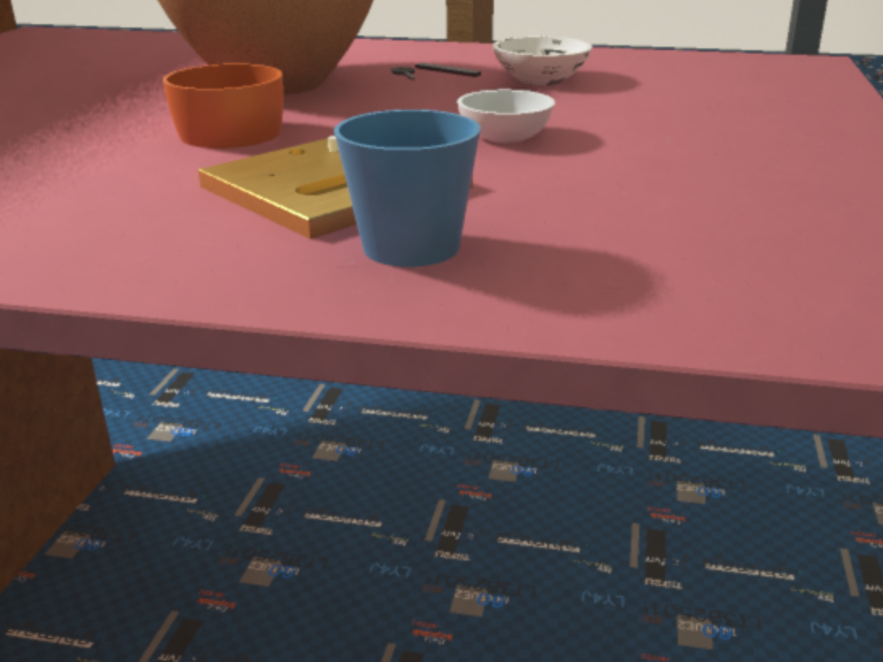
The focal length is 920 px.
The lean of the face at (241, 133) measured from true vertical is 11°.
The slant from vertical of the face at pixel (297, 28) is 27°.
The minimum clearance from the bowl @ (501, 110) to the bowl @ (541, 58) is 5.1 inches.
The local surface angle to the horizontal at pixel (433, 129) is 80°.
